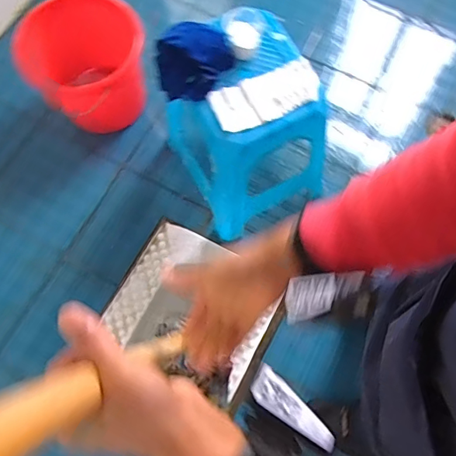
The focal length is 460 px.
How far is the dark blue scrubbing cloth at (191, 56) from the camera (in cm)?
91.7
